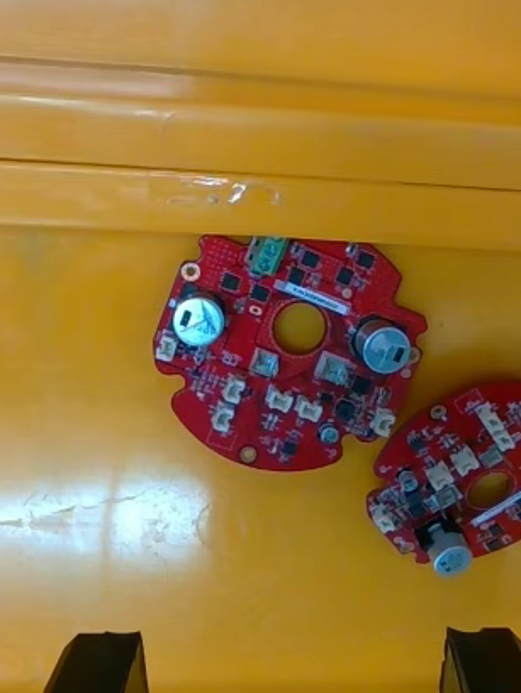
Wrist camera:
Input: I need the depth offset of the spot at pixel [460, 436] relative to the spot at pixel [330, 44], please. [cm]
Output: 4.2 cm
Input: Range to the spot at pixel [7, 351]? [cm]
Output: 23.9 cm
Input: what is distance of the spot at pixel [114, 498] to the camera
[cm]
Output: 26.5 cm
Input: In this image, which is closer: the spot at pixel [401, 214] or the spot at pixel [486, 437]?
Output: The spot at pixel [401, 214]
Input: Tell me if the spot at pixel [364, 495] is nearer to the camera than 20 cm. (Y/N)
Output: N
Input: Report the point-to-point distance between the spot at pixel [364, 495] and the spot at pixel [330, 44]. [cm]
Output: 16.8 cm
